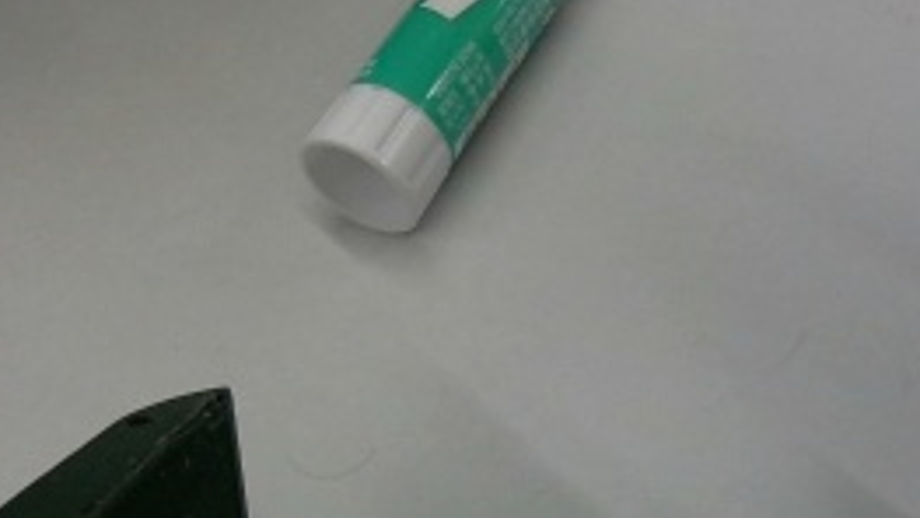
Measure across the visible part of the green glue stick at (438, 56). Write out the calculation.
Physical span ≈ 2.3 cm
Edge pixels: (396, 29), (496, 94)
Apparent span = √((496 − 396)² + (94 − 29)²) = 119 px
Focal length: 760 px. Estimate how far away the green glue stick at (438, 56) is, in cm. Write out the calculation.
Distance = focal length × physical span ÷ apparent span = 760 × 2.3 ÷ 119 = 14.7 cm
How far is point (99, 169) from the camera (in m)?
0.173
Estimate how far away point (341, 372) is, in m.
0.139
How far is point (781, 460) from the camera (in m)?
0.122
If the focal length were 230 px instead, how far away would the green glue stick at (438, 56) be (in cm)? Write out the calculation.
Distance = focal length × physical span ÷ apparent span = 230 × 2.3 ÷ 119 = 4.4 cm
